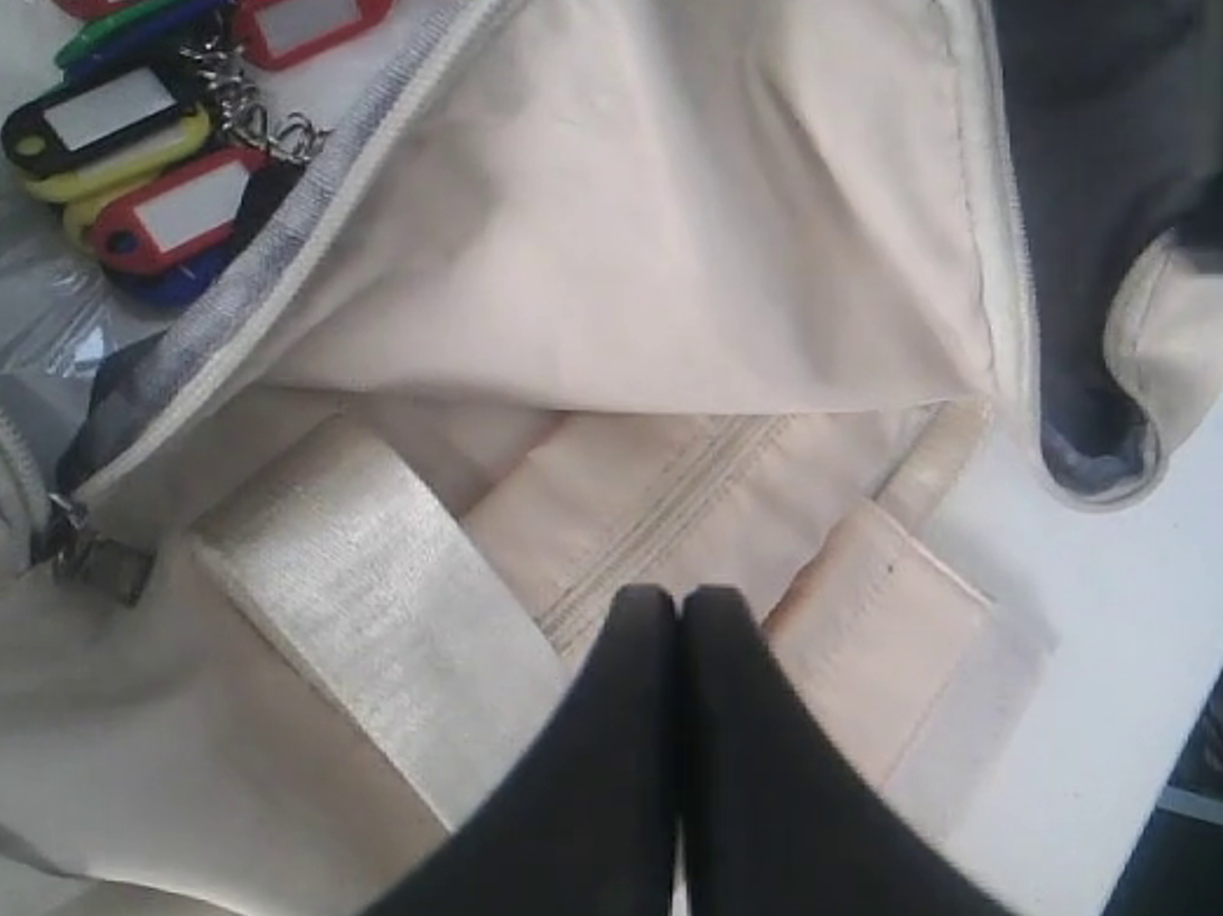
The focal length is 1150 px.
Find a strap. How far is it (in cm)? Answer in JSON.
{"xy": [336, 554], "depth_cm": 22.4}
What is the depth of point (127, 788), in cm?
19.2
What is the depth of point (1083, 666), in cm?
37.2
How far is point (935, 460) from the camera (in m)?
0.387
